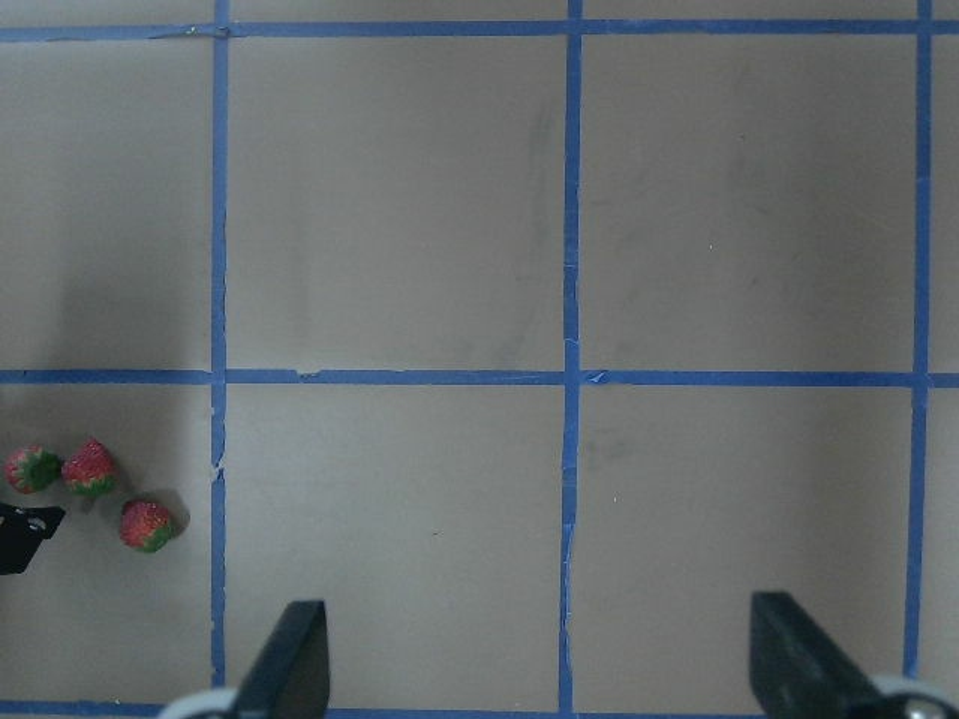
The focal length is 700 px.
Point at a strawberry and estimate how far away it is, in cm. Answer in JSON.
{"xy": [87, 471], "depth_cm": 45.7}
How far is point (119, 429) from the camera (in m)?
0.48
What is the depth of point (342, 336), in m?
0.48
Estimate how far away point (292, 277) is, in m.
0.48
